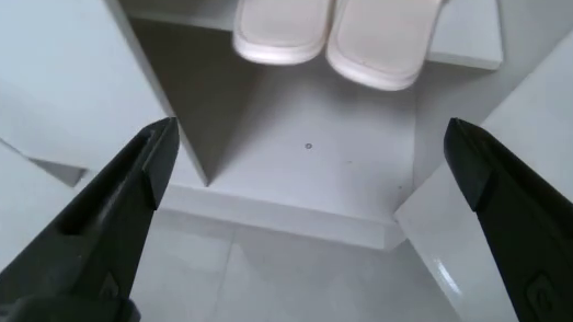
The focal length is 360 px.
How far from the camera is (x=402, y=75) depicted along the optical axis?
0.25 metres

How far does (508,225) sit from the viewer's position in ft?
0.30

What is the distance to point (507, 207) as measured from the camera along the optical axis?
0.09m

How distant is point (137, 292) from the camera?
19.23 inches

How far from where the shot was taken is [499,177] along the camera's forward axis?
9.6 centimetres

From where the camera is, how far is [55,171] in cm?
54.4

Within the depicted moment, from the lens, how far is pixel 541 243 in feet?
0.27

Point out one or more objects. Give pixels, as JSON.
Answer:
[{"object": "white slippers", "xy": [346, 6]}]
